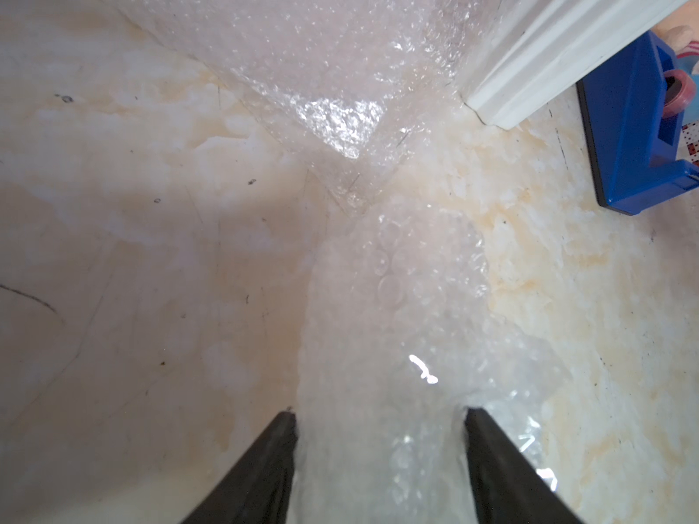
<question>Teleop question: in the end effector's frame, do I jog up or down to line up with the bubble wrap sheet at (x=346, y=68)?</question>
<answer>up</answer>
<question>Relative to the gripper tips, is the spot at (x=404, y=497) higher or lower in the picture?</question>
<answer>lower</answer>
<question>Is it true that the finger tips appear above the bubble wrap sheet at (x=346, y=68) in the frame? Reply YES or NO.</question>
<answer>NO</answer>
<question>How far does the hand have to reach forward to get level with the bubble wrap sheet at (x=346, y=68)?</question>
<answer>121 millimeters</answer>
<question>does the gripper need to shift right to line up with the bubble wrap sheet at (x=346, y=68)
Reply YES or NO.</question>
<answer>NO</answer>
